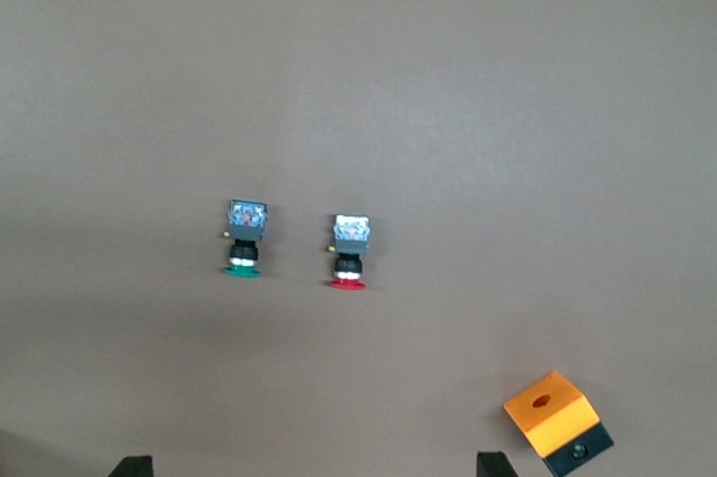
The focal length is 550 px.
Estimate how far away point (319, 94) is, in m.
0.568
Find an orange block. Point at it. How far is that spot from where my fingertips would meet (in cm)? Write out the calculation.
Where the fingertips would meet: pixel (315, 463), depth ≈ 16.4 cm
Orange block: pixel (551, 411), depth ≈ 56.2 cm
Ahead = object depth − fingertip depth = 56.2 − 16.4 = 39.8 cm
Right of the fingertips ≈ 21.7 cm
Down from the fingertips ≈ 9.2 cm
Total distance = √(ahead² + right² + down²) = √(39.8² + 21.7² + 9.2²) = 46.3 cm
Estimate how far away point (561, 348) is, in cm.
62.0
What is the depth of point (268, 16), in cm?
55.4
